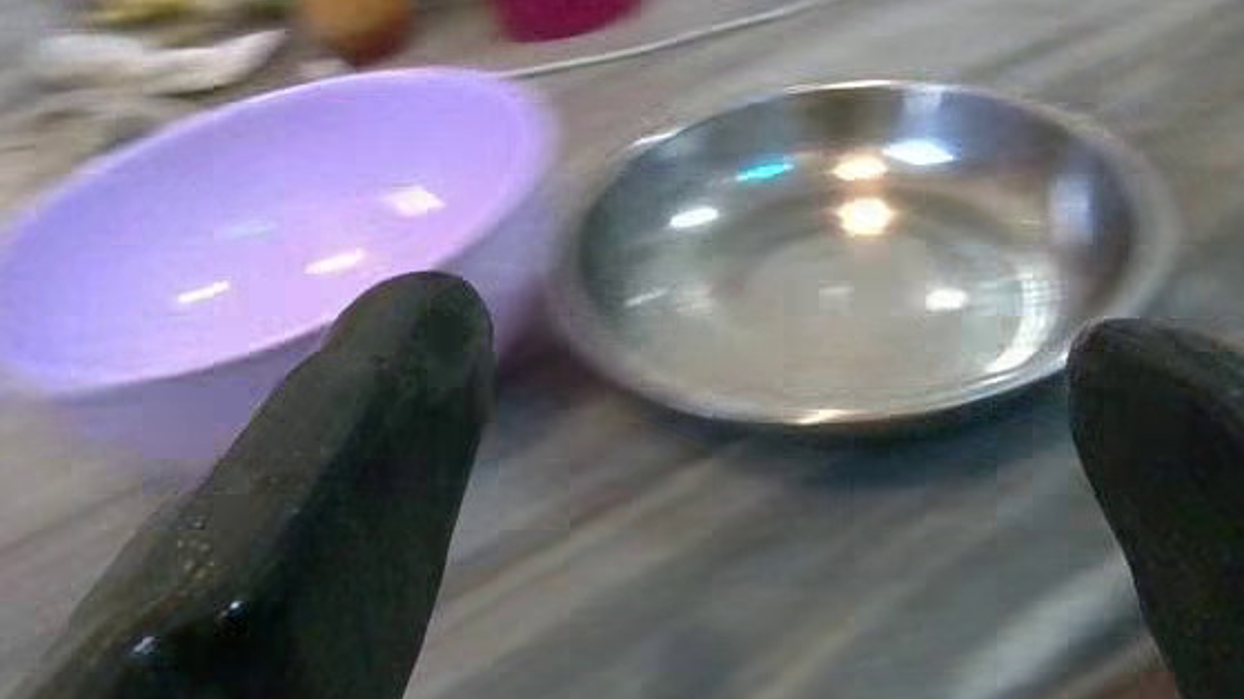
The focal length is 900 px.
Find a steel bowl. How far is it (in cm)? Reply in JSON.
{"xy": [848, 257], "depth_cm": 26.7}
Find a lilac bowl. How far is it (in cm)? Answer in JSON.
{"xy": [170, 281], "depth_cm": 24.8}
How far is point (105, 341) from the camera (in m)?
0.222
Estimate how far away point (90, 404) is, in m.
0.175
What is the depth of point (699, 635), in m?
0.177
